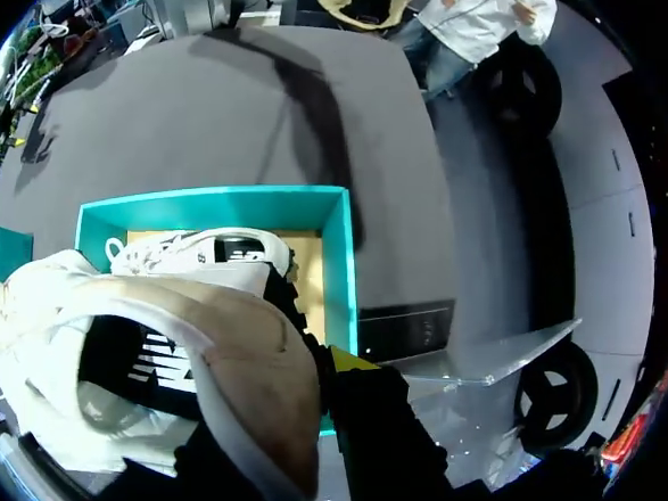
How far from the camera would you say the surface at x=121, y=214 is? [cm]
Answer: roughly 23.9 cm
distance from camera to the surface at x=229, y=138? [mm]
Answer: roughly 386 mm
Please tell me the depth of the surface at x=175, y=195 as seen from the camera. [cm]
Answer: roughly 22.5 cm
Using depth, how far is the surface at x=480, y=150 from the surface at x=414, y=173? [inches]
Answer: roughly 65.9 in
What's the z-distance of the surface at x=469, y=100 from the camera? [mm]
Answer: roughly 1688 mm
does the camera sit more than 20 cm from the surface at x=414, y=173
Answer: yep
